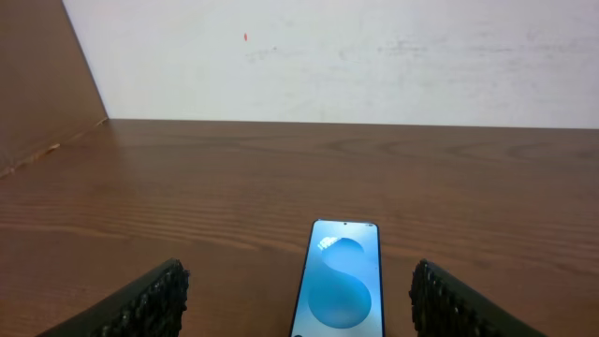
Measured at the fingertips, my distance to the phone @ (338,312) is 185 millimeters.
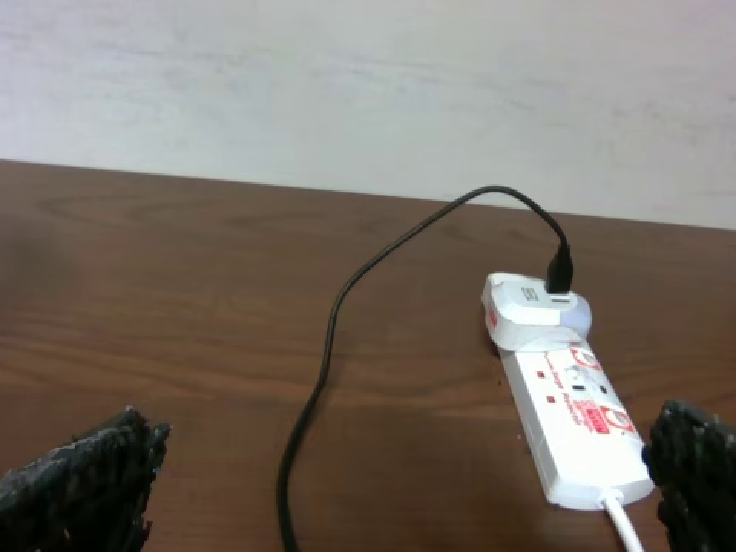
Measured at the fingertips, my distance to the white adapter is 230 millimeters.
